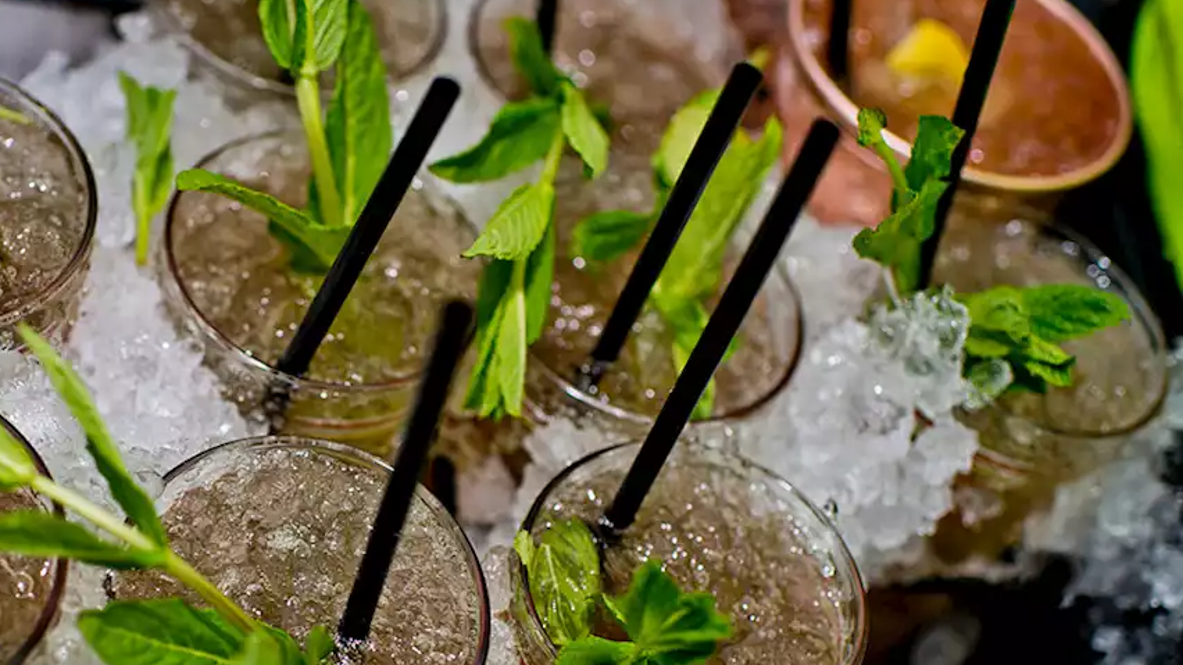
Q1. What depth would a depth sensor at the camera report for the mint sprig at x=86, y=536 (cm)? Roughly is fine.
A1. roughly 43 cm

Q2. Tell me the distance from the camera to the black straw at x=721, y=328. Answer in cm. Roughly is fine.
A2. roughly 48 cm

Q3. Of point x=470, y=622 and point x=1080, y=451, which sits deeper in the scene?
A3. point x=1080, y=451

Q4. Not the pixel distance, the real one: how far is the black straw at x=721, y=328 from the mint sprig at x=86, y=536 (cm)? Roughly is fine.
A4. roughly 14 cm

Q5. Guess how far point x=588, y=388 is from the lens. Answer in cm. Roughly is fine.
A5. roughly 56 cm

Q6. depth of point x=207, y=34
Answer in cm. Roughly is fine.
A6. roughly 64 cm

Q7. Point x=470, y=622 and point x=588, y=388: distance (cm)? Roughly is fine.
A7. roughly 9 cm

